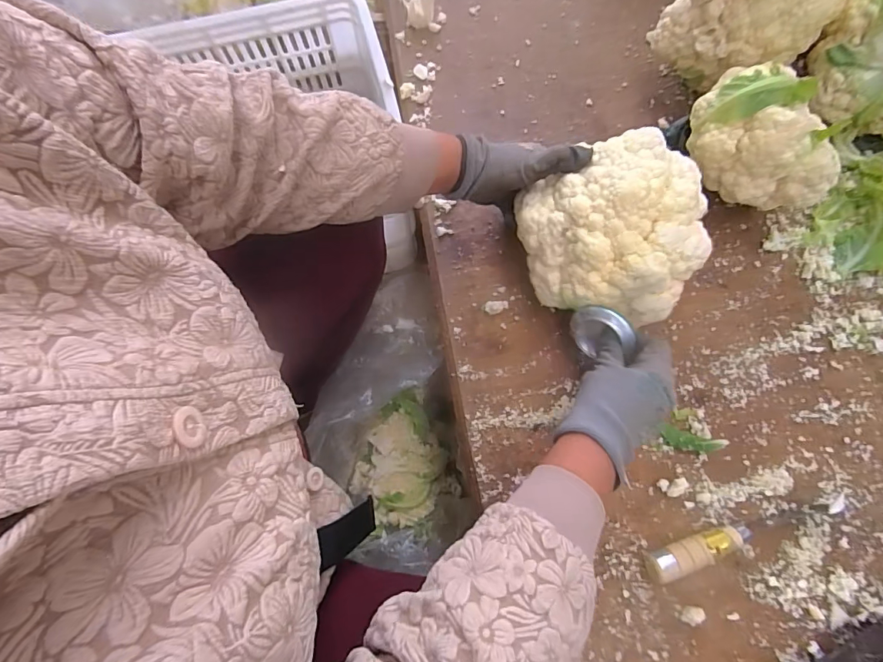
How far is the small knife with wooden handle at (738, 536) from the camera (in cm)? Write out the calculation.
Edges: (647, 572), (842, 496)
Real size ≈ 18.8 cm
Size in the image = sqrt((842 - 647)^2 + (572 - 496)^2) = 209 px
Focal length ≈ 440 px
Depth = focal length * real size / size in the image = 440 * 18.8 / 209 = 39.6 cm
